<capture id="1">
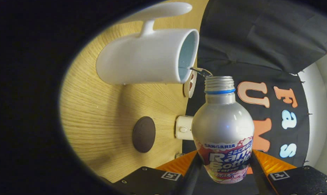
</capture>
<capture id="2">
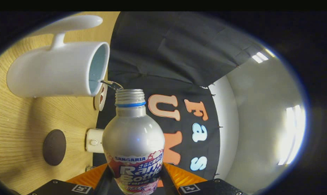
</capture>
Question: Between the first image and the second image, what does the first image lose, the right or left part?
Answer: right

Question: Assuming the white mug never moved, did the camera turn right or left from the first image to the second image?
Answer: right

